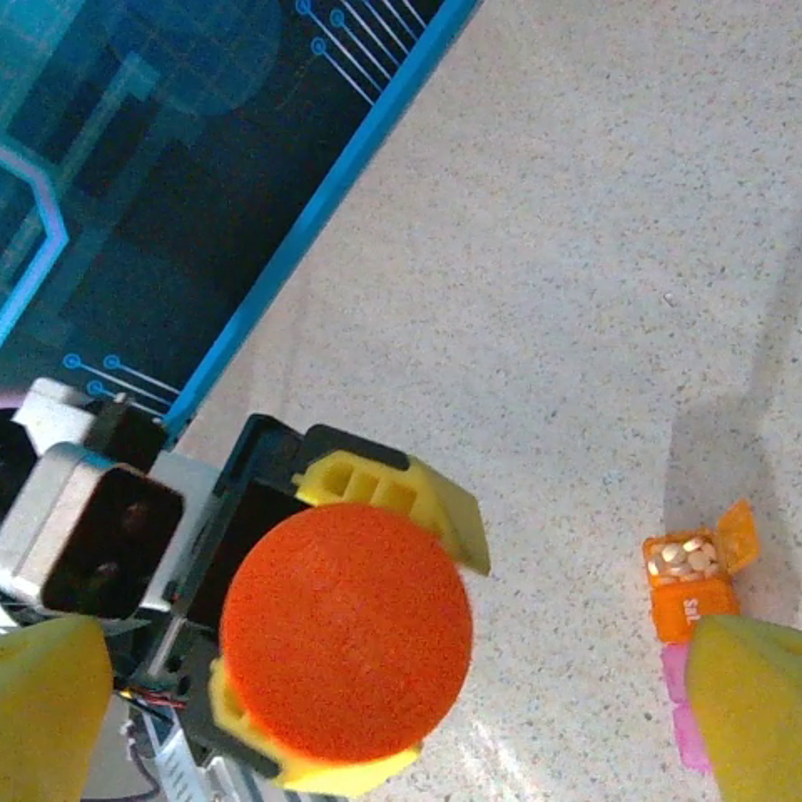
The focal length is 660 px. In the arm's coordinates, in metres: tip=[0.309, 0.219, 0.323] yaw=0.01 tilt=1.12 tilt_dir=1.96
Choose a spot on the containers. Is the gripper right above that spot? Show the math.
Containers: at (689, 577)
Spot straight below the gripper: (794, 747)
Offset right in the image: about -0.024 m
Offset up in the image: about 0.081 m
Image right, in the arm's axes = (cos(yaw), sin(yaw)) = (cos(0.01), sin(0.01)) = (1.000, 0.010)
Image up, in the arm's axes = (-sin(yaw), cos(yaw)) = (-0.010, 1.000)
Move = offset right * image right + offset up * image up = -0.024 * (1.000, 0.010) + 0.081 * (-0.010, 1.000) = (-0.025, 0.081) m
New position = tip + move = (0.309, 0.219) + (-0.025, 0.081) = (0.284, 0.300) m
Distance to move = sqrt((-0.025)^2 + 0.081^2) = 0.085 m
Lined up (within 0.02 m)? 0.085 >= 0.02, so no
